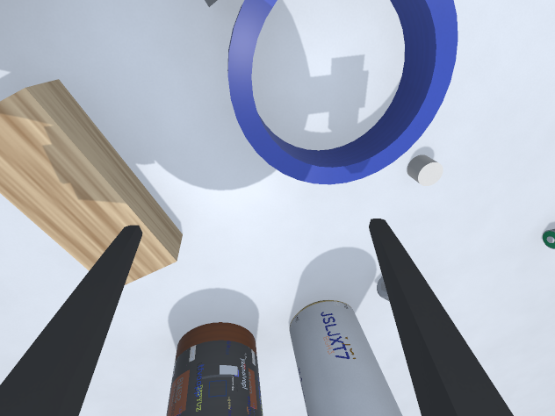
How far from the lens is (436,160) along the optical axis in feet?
0.560

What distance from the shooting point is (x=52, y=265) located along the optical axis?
16.7cm

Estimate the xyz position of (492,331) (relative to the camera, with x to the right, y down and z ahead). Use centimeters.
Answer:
(20.7, 11.9, 27.8)

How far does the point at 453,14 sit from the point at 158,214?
6.19 inches

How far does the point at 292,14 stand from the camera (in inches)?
4.84

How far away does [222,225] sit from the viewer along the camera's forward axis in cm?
17.1

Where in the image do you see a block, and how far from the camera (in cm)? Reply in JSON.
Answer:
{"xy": [75, 180], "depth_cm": 12.0}

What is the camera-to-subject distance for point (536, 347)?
0.308 metres

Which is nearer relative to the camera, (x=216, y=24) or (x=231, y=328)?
(x=216, y=24)

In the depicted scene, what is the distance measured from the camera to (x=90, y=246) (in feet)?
0.450

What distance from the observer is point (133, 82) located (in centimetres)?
12.7

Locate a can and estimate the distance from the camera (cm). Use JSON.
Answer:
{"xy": [339, 366], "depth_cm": 17.1}

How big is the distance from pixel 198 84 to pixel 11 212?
0.118m

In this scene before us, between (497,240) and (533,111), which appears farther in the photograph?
(497,240)

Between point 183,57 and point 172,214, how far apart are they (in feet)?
0.265

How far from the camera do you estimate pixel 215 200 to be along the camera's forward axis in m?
0.162

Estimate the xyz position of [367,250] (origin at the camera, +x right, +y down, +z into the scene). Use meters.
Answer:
(0.062, 0.030, 0.199)

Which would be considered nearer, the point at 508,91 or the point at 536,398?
the point at 508,91

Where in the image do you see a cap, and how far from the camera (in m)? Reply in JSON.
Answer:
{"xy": [424, 170], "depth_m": 0.159}

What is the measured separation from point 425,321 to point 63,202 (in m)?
0.145
